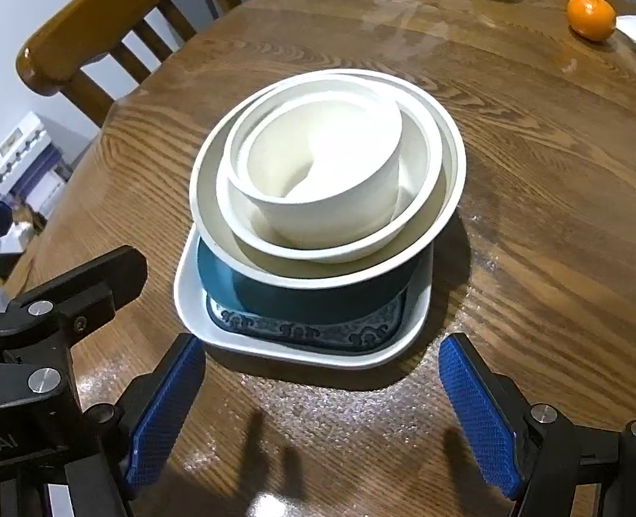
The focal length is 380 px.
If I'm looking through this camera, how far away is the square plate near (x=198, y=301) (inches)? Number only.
8.8
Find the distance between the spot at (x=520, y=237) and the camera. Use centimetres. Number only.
21.2
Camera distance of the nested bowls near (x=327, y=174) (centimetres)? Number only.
20.2
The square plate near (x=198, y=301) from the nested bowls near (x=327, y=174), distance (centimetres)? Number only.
11.0
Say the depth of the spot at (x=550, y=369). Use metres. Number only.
0.174
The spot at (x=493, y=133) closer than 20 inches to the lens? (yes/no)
Yes.
